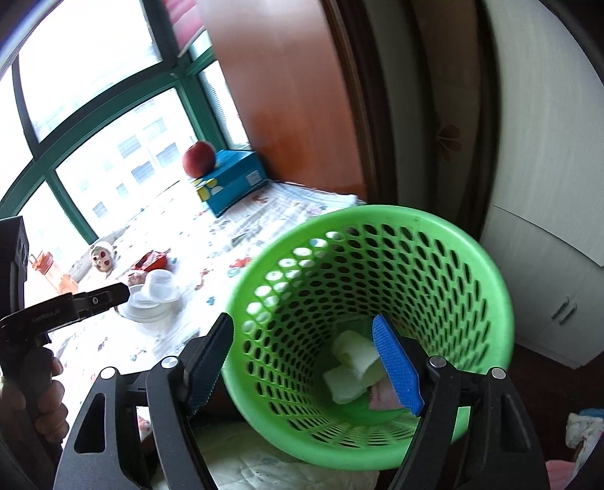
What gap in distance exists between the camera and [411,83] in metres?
0.35

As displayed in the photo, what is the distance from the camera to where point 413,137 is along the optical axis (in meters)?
0.42

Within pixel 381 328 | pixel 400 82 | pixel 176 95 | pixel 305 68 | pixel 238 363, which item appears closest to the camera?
pixel 381 328

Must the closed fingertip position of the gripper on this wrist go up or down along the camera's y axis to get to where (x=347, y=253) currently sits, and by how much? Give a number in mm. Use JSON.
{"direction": "up", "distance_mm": 41}

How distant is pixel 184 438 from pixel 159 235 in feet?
2.07

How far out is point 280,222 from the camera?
1.283 feet

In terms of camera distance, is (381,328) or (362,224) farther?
(362,224)

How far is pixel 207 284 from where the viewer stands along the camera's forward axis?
13.49 inches

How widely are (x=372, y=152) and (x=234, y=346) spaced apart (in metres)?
0.32

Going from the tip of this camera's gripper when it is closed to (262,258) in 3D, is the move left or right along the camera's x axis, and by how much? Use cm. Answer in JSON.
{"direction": "left", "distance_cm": 4.5}

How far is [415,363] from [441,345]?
0.26 meters

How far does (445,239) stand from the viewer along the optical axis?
0.727 ft

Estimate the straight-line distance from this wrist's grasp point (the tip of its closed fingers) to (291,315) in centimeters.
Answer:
18.2

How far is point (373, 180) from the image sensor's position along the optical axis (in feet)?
1.13

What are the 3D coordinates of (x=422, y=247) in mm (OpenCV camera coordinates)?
(147, -11, 255)

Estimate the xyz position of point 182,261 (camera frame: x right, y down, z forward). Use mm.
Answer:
(-234, 10, 417)

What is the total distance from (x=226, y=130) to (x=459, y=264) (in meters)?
0.95

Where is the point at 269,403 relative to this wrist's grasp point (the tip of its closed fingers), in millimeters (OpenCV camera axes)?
(-28, 88, 38)

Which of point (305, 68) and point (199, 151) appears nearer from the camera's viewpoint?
point (305, 68)

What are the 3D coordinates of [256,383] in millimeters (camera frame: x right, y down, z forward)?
(-40, 113, 182)

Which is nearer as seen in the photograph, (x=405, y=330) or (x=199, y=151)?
(x=405, y=330)

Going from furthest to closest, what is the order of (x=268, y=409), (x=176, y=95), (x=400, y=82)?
(x=176, y=95)
(x=400, y=82)
(x=268, y=409)

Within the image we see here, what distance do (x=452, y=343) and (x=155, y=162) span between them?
1031 mm

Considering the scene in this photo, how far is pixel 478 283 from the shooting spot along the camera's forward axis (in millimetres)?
182

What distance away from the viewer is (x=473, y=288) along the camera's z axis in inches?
7.43

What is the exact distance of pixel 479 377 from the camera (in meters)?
0.06

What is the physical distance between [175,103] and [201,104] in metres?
0.12
